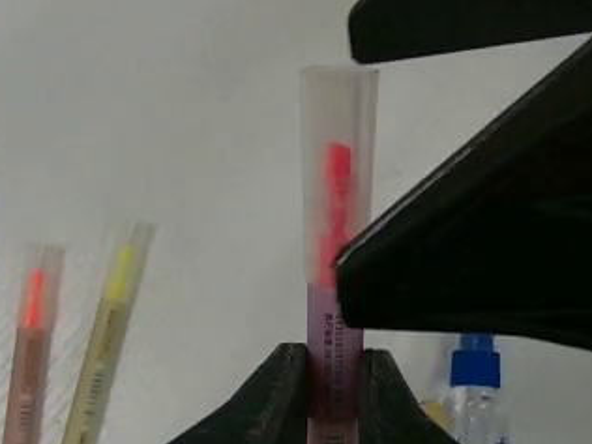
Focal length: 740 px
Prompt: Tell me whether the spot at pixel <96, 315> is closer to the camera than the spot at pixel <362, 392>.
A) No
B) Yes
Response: A)

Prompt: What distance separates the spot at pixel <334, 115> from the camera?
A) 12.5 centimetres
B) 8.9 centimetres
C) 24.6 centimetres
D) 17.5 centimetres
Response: A)

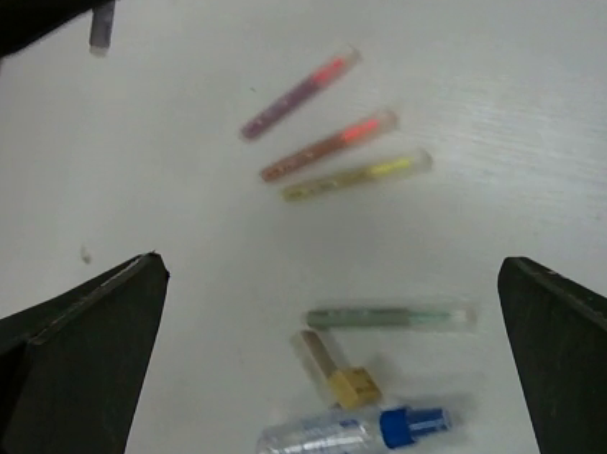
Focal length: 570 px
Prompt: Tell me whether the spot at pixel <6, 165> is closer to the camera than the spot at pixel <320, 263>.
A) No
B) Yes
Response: A)

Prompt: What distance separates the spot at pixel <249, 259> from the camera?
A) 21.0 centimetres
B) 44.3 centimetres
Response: B)

